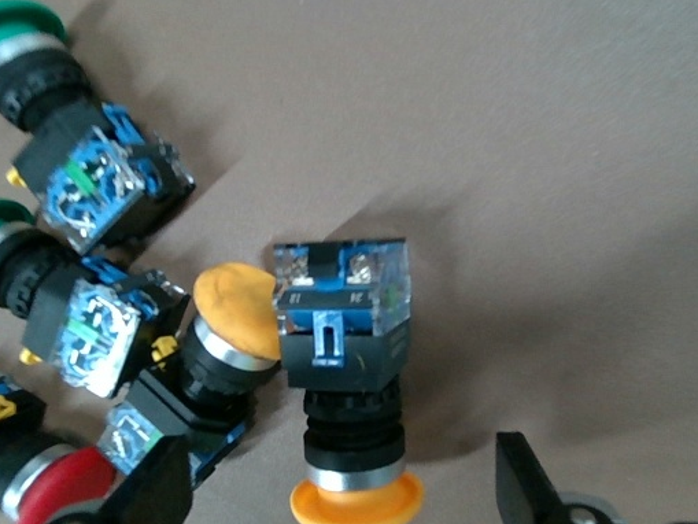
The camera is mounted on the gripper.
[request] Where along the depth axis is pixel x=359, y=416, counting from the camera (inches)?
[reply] 5.5 inches
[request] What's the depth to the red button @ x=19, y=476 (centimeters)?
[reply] 19.4 centimeters
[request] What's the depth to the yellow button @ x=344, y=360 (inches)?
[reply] 5.3 inches
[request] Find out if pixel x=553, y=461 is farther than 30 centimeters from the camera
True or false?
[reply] false
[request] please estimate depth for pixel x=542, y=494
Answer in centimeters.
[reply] 11.4 centimeters
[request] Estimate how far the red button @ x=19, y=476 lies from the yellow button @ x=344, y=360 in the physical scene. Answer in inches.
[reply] 5.5 inches
